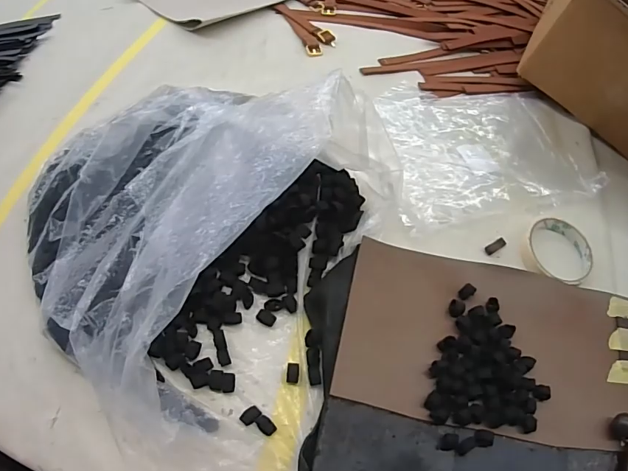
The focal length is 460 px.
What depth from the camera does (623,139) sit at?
539mm

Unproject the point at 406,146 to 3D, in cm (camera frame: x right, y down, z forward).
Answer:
(10.7, -10.5, 51.7)

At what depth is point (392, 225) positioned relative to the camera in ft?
1.470

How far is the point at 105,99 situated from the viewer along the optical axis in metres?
0.547

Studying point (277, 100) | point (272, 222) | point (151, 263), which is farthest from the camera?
point (272, 222)

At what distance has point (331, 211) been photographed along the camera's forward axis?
44.4 cm

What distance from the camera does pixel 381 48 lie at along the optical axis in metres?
0.623

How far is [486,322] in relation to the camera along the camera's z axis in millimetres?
376

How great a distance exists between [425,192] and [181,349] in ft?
0.942

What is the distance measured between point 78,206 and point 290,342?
0.233m

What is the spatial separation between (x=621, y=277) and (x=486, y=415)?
271 millimetres

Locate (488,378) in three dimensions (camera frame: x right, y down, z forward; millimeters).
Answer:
(145, 118, 346)

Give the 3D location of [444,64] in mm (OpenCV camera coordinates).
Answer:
(190, -255, 621)

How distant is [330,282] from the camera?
1.302 ft

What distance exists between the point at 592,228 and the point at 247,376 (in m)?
0.414

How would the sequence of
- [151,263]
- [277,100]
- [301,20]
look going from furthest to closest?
[301,20], [277,100], [151,263]

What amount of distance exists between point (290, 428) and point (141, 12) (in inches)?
26.70

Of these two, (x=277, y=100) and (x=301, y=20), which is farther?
(x=301, y=20)

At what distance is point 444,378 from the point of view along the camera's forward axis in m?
0.347

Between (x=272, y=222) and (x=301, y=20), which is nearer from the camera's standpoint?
(x=272, y=222)

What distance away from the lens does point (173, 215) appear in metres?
0.310

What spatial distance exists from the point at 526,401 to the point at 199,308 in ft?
0.961
